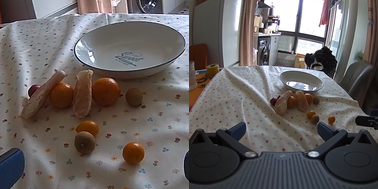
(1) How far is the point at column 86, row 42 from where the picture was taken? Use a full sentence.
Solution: Seen from the camera, the point at column 86, row 42 lies at a depth of 48.9 cm.
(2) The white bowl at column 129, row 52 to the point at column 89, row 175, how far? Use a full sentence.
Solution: Between the white bowl at column 129, row 52 and the point at column 89, row 175, the distance is 28.0 cm.
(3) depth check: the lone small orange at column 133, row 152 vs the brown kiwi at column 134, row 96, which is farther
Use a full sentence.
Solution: Given the lone small orange at column 133, row 152 and the brown kiwi at column 134, row 96, the farther one from the lens is the brown kiwi.
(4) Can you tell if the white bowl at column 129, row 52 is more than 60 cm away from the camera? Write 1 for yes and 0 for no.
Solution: 0
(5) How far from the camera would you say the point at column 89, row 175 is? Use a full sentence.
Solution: Relative to the camera, the point at column 89, row 175 sits at a depth of 27.6 cm.
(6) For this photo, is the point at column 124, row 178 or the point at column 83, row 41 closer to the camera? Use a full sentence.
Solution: Of the point at column 124, row 178 and the point at column 83, row 41, the one in front from the camera's view is the point at column 124, row 178.
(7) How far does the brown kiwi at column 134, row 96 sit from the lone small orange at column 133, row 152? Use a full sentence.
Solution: The actual distance between the lone small orange at column 133, row 152 and the brown kiwi at column 134, row 96 is close to 10.3 cm.
